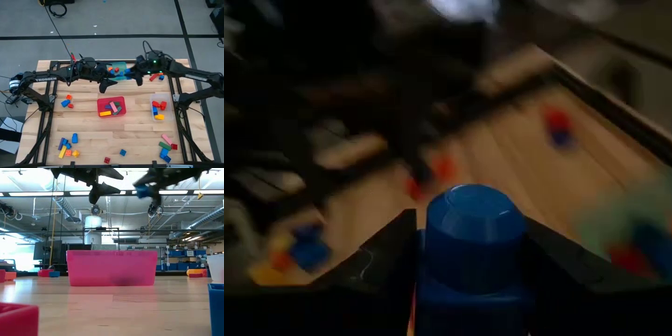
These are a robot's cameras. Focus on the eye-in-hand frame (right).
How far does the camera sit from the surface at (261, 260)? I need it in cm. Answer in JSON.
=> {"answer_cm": 61.9}
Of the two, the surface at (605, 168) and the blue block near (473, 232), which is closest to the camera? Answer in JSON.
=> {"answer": "blue block near (473, 232)"}
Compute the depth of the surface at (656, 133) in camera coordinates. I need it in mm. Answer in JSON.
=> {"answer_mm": 443}
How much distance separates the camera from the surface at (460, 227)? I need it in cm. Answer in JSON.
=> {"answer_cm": 7.2}
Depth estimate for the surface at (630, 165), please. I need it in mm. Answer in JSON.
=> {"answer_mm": 442}
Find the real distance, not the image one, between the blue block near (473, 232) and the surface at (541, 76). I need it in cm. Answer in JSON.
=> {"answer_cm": 66.9}
